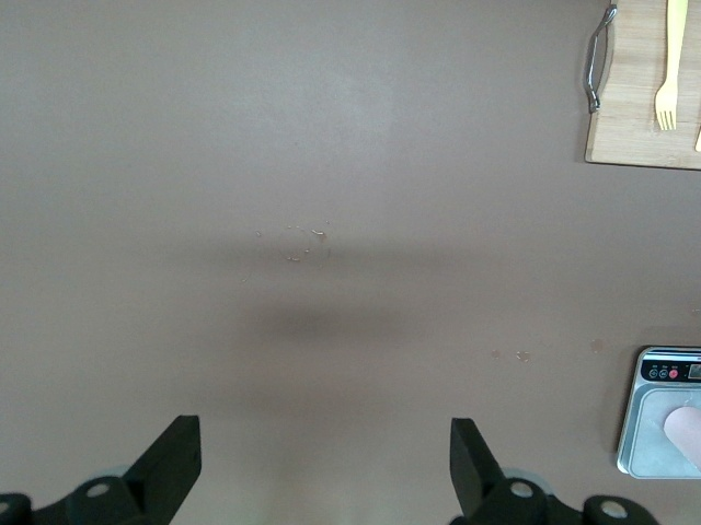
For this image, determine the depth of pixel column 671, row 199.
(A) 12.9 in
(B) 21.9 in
B
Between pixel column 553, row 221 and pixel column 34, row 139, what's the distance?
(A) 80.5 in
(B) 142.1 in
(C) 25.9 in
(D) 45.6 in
C
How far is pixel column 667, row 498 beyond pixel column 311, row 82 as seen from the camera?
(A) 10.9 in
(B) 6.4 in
B
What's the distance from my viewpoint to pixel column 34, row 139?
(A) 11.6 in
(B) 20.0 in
B
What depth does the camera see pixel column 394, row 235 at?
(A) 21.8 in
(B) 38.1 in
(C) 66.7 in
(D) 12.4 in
A
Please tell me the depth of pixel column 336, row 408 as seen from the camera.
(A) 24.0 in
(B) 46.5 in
A
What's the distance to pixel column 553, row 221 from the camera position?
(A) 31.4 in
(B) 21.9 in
B
